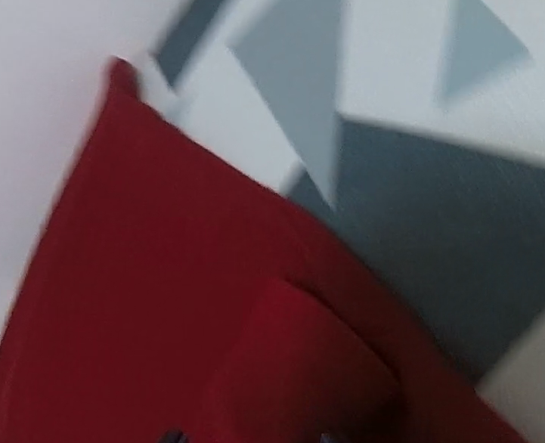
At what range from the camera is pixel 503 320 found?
19.1 centimetres

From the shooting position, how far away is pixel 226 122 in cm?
35.2

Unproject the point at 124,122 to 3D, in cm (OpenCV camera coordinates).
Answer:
(-11.3, -7.9, 43.2)

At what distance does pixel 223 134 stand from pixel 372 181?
0.126 meters

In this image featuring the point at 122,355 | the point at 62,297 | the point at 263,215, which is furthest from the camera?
the point at 62,297

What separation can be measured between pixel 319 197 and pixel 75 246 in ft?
0.811

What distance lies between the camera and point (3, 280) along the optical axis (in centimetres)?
54.1

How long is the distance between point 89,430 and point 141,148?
0.661 feet

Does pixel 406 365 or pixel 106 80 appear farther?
pixel 106 80

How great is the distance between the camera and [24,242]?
0.528m

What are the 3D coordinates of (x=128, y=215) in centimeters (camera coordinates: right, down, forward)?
(-10.0, -0.5, 39.4)

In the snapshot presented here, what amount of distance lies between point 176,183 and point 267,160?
7.6cm

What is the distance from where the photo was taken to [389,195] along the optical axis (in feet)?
0.805

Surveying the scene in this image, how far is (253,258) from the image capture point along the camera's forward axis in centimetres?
28.8

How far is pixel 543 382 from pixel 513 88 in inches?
4.56

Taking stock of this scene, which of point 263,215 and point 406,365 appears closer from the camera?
point 406,365

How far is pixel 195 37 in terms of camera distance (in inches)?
16.34

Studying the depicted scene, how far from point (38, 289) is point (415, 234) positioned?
0.369 metres

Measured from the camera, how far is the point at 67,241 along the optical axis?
45.8 centimetres

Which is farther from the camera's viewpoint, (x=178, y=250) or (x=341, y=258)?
(x=178, y=250)

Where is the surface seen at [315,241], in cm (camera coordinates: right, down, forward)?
(1.9, 0.9, 26.1)

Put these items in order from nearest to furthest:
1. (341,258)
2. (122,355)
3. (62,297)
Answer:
(341,258) → (122,355) → (62,297)

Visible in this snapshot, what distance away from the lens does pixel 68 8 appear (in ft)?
1.377
